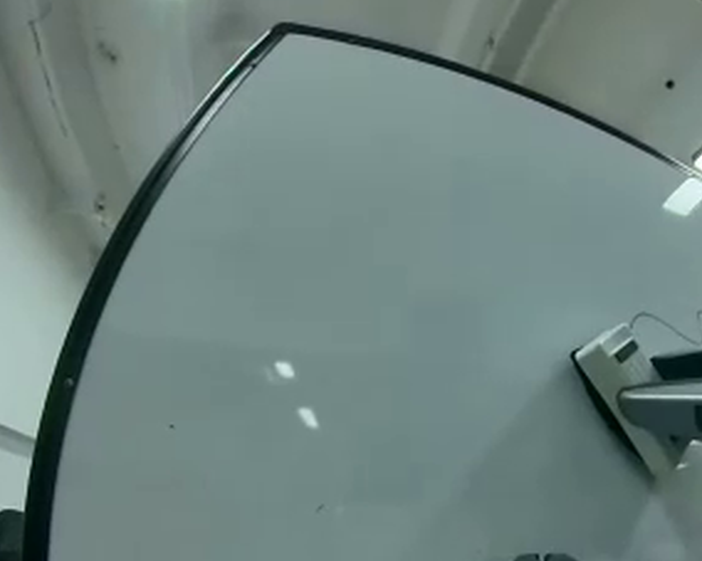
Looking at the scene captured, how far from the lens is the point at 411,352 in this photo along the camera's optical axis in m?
0.247

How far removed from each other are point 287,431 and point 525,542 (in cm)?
16.0

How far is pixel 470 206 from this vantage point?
328mm

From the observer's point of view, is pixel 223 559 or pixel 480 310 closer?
pixel 223 559

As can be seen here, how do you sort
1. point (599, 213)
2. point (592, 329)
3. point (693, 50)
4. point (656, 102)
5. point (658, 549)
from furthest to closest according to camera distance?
point (656, 102)
point (693, 50)
point (599, 213)
point (592, 329)
point (658, 549)

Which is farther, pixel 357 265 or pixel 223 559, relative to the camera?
pixel 357 265

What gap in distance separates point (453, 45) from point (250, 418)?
2221 millimetres

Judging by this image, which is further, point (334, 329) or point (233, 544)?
point (334, 329)

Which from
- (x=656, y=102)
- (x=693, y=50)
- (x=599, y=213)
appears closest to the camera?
(x=599, y=213)

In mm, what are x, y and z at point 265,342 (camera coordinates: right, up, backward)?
(-54, -37, -250)

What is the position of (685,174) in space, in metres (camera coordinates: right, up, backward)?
(0.496, 0.211, -0.440)

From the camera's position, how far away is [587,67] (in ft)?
6.168

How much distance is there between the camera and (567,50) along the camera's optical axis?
1.830m

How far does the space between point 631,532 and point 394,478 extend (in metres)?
0.177

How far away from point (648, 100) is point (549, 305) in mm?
2631

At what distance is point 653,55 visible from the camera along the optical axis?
1678 mm

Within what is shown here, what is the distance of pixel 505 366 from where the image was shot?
24.1 cm

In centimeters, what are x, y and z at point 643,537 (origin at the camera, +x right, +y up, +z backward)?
(19.2, -18.0, -16.2)

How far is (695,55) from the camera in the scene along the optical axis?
155.2 cm

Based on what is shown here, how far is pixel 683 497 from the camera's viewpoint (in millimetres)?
174

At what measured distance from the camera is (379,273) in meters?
0.282

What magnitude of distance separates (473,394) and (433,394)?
1.07 inches

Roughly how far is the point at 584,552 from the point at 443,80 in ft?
1.680
